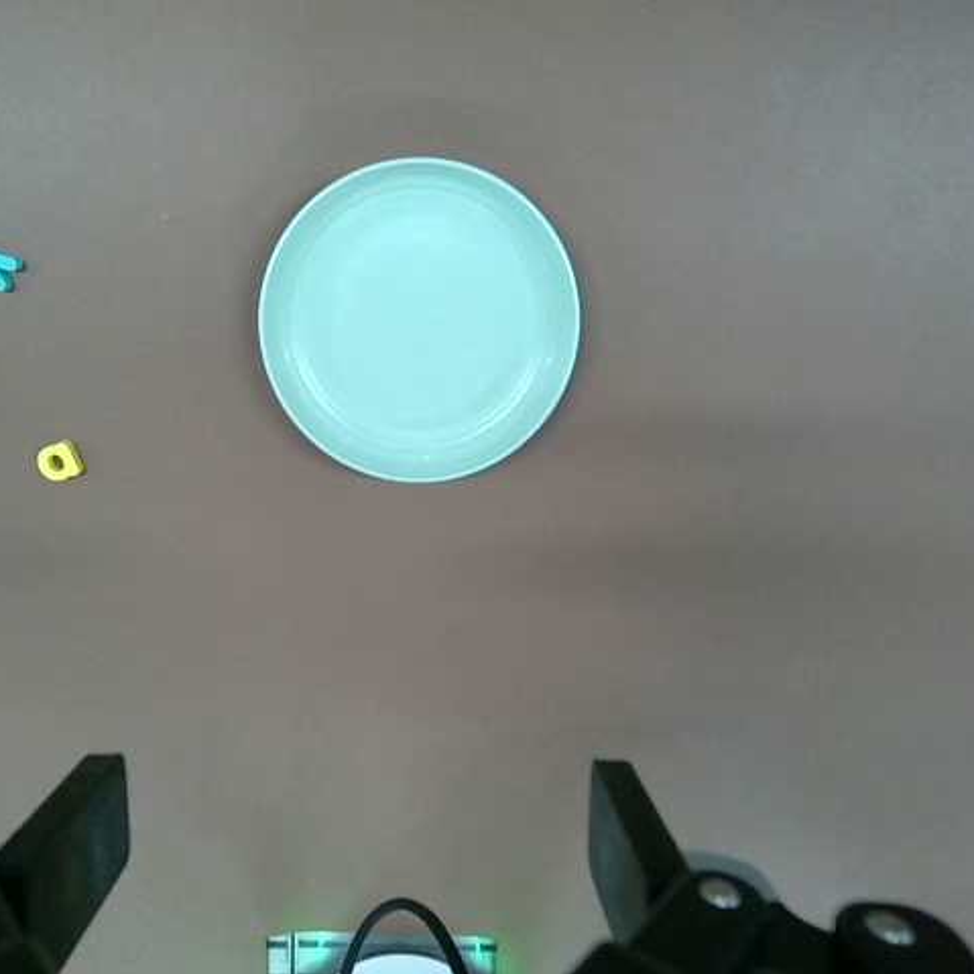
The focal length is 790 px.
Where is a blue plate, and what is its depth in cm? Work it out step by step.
Pixel: (419, 299)
Endpoints: (419, 159), (419, 480)
Size in the image = 480 - 159 = 321 px
Actual size ≈ 19.8 cm
Distance = focal length × actual size / size in the image = 790 × 19.8 / 321 = 48.7 cm
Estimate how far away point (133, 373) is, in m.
0.517
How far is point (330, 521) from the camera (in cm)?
55.2
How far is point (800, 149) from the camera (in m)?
0.483
